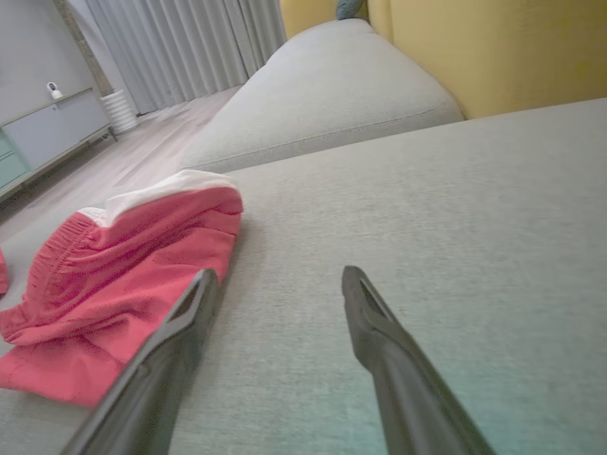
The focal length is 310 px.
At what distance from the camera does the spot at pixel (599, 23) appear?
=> Approximately 390 millimetres.
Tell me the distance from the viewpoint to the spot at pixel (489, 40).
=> Approximately 476 millimetres.
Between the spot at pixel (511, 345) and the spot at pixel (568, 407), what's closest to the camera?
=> The spot at pixel (568, 407).
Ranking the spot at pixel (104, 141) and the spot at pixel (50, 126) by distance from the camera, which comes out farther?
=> The spot at pixel (104, 141).
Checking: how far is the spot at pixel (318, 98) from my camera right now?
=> Approximately 637 millimetres.
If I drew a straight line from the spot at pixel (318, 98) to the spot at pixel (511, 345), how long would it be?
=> Approximately 587 millimetres.
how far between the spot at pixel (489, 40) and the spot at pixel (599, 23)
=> Approximately 124 millimetres.
